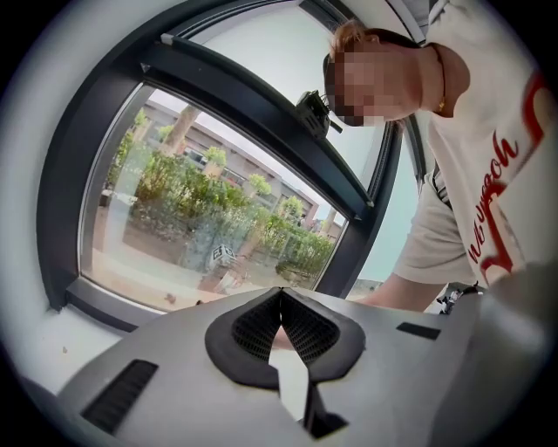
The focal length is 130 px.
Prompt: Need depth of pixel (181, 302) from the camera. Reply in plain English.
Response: From where the picture was taken, pixel (181, 302) is about 0.430 m away.

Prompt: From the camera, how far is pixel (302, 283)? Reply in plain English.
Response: The camera sees pixel (302, 283) at a depth of 0.563 m.

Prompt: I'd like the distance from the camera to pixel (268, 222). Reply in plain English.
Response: In this image, the depth of pixel (268, 222) is roughly 0.422 m.

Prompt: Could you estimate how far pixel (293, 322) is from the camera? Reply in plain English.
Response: The range from the camera to pixel (293, 322) is 0.087 m.

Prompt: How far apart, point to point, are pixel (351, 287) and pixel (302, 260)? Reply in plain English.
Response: distance from pixel (351, 287) to pixel (302, 260) is roughly 0.246 m

